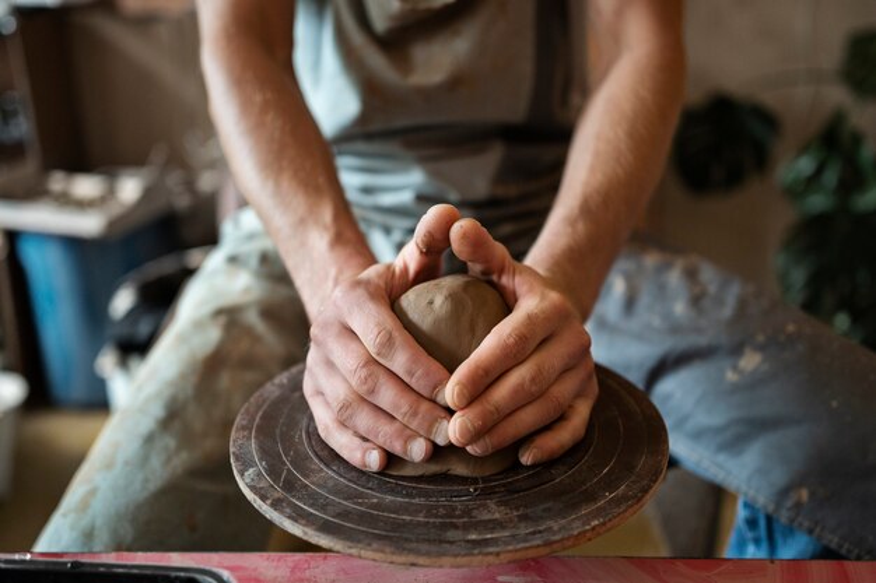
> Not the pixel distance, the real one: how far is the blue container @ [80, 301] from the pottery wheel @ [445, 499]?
158 centimeters
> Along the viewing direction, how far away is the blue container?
241 centimeters
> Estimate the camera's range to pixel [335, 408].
103 centimeters
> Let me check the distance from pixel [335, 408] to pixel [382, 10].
54 centimeters
